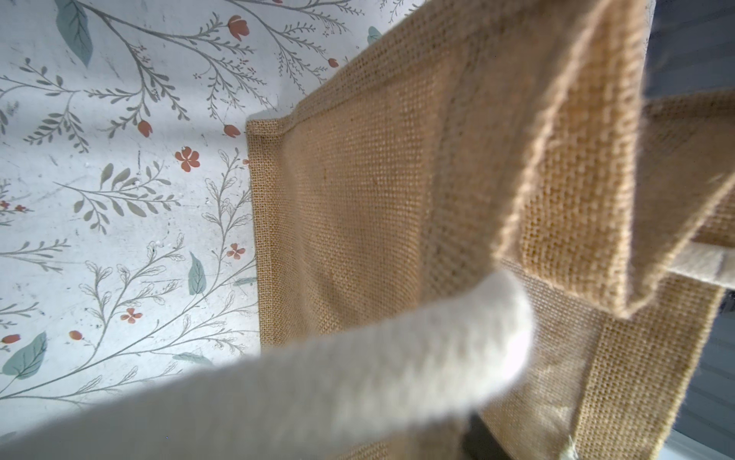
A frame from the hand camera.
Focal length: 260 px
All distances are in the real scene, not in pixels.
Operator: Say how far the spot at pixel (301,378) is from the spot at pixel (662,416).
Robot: 0.170 metres.
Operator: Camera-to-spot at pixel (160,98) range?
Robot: 0.192 metres.
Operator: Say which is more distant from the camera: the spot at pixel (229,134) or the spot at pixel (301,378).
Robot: The spot at pixel (229,134).
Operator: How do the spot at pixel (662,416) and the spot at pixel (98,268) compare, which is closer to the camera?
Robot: The spot at pixel (662,416).
